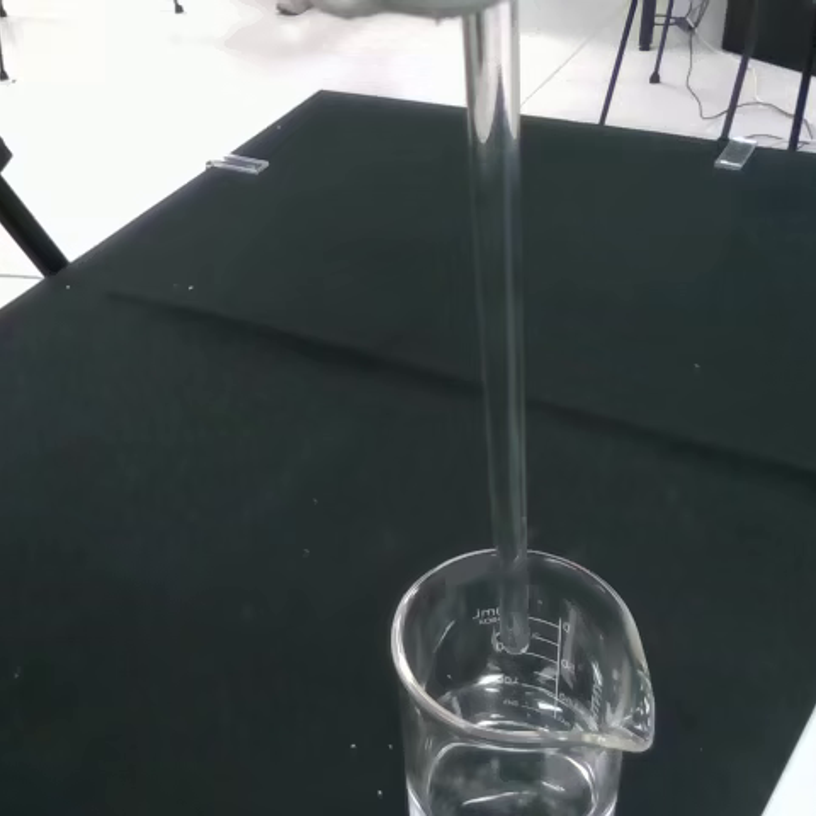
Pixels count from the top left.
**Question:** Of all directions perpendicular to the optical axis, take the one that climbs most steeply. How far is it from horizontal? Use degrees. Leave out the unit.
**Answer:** 52

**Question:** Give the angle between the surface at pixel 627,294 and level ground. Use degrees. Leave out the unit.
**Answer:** 0

